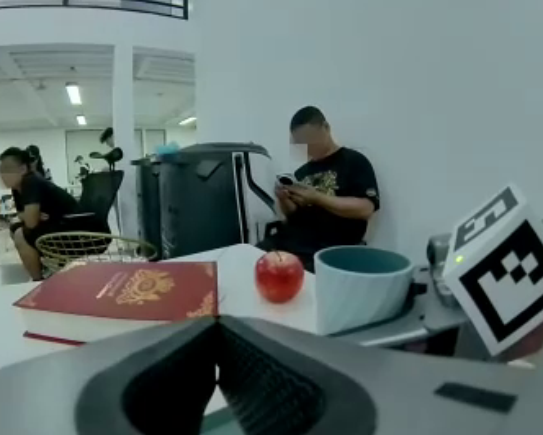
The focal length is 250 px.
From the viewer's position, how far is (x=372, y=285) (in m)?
0.179

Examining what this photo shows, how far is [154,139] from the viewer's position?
498.8 cm

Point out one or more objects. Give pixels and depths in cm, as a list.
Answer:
- cup (362, 287): 18.0 cm

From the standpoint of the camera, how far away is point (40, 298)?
0.238 meters

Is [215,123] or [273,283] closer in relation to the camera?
[273,283]

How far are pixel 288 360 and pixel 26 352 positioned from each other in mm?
346

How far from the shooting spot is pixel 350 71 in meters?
1.216

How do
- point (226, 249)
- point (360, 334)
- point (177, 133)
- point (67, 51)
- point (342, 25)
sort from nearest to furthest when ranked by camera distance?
point (360, 334) < point (226, 249) < point (342, 25) < point (67, 51) < point (177, 133)

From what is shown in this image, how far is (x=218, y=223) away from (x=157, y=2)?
3.014 metres

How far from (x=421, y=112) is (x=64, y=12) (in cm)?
330.5

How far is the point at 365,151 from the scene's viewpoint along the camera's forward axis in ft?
4.117

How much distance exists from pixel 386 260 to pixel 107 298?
331 millimetres

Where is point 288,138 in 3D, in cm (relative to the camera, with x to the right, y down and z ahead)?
(12.7, -53.0, 163.6)

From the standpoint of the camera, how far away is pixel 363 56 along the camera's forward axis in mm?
1146

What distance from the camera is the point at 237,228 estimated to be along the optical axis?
4.651ft

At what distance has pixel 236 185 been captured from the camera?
1359mm

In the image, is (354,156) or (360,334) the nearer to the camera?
(360,334)

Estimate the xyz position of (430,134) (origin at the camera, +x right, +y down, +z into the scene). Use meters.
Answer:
(0.713, -0.342, 1.008)
